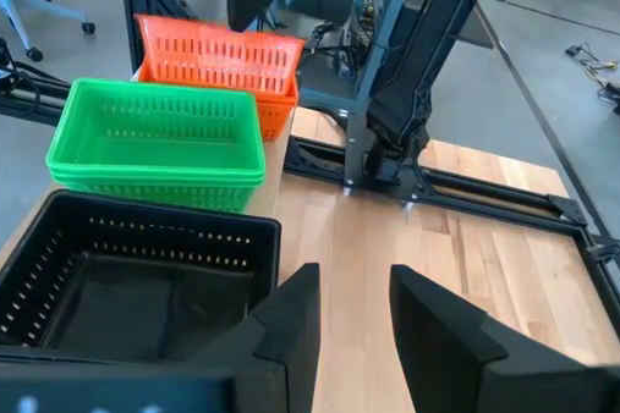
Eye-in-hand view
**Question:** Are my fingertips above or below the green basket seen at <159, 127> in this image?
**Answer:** In the image, the fingertips are below the green basket seen at <159, 127>.

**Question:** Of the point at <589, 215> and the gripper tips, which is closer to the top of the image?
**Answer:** The point at <589, 215> is closer to the top edge than the gripper tips.

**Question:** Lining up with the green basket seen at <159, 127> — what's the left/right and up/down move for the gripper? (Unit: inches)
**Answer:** Translate 7 inches left and 0 inches up.

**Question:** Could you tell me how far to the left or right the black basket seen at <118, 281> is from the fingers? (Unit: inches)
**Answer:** Estimate: 6 inches left.

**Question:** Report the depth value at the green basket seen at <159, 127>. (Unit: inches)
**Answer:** Depth: 15 inches.

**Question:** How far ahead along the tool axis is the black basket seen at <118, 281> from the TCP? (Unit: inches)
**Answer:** That'd be 6 inches.

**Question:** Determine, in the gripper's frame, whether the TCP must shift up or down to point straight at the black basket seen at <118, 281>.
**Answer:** Go down.

